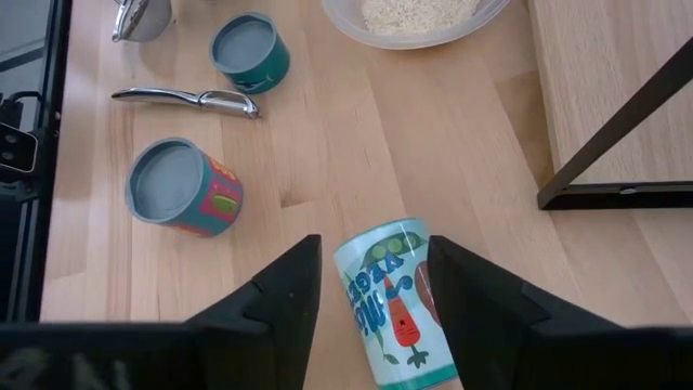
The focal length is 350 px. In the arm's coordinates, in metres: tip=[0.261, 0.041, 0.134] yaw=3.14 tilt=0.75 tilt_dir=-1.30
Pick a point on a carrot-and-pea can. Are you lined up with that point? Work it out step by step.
Carrot-and-pea can: pixel (381, 258)
Spot straight below the gripper: (405, 284)
Gap right in the image ≈ -0.012 m
Gap up in the image ≈ 0.014 m
Image right, in the arm's axes = (cos(yaw), sin(yaw)) = (cos(3.14), sin(3.14)) = (-1.000, 0.002)
Image up, in the arm's axes = (-sin(yaw), cos(yaw)) = (-0.002, -1.000)
Move = gap right × image right + gap up × image up = -0.012 × (-1.000, 0.002) + 0.014 × (-0.002, -1.000) = (0.012, -0.014) m
New position = tip + move = (0.261, 0.041) + (0.012, -0.014) = (0.273, 0.027) m
Length of the move = √(0.012² + (-0.014)²) = 0.018 m
Lined up (within 0.02 m)? 0.018 < 0.02, so yes
